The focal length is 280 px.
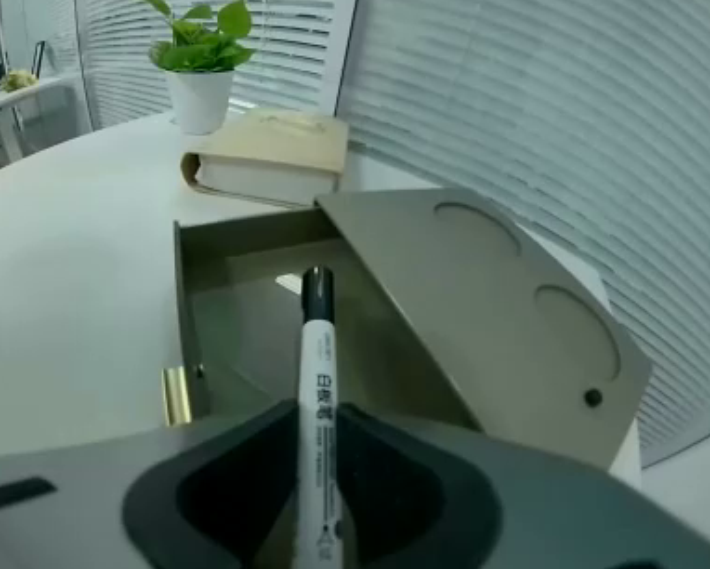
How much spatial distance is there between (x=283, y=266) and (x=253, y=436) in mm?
137

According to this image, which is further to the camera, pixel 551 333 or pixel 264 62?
pixel 264 62

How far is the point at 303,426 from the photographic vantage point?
11.0cm

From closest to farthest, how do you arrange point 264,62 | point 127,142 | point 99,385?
point 99,385 → point 127,142 → point 264,62

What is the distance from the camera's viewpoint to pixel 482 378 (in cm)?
12.4

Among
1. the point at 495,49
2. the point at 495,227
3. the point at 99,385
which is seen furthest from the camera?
the point at 495,49

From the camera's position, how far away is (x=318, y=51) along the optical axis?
347 mm

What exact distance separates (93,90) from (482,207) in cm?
129.6

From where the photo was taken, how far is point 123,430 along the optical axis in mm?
106

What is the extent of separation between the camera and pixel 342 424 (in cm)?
10.6

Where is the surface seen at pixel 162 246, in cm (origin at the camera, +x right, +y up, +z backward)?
(-15.4, 3.0, -19.4)

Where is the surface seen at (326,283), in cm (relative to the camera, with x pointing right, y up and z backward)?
(-1.5, 0.0, -14.3)

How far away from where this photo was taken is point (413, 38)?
29.4 cm

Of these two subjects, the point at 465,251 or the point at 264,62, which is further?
the point at 264,62

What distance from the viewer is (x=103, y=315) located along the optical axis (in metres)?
0.14

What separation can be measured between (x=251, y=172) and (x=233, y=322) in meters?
0.15

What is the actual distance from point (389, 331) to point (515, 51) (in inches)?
14.28

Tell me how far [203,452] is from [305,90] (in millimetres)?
493

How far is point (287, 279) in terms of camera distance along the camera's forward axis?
19.6cm

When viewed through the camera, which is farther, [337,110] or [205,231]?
[337,110]

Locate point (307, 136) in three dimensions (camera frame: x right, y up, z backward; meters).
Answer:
(-0.053, 0.171, -0.297)

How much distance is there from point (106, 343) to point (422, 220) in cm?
23.3

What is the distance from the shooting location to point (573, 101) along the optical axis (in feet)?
0.84
